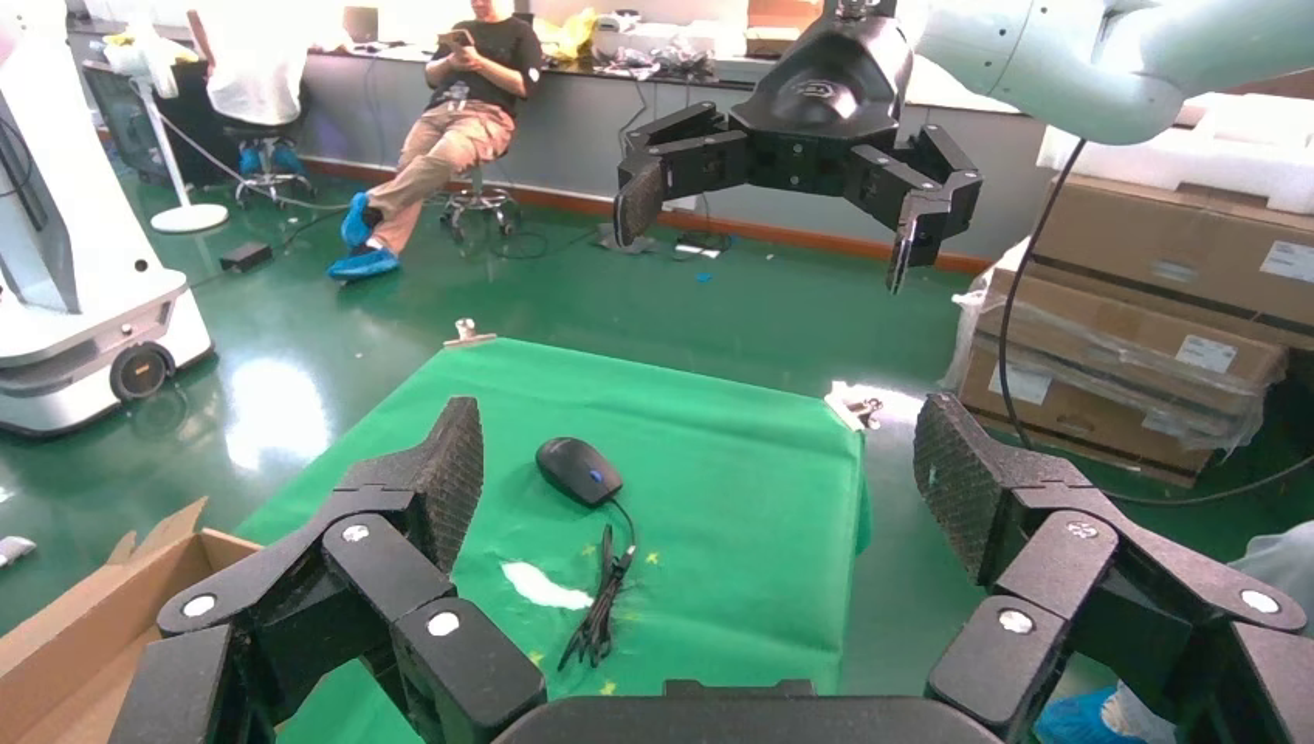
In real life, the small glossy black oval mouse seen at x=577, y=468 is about 4 inches long.
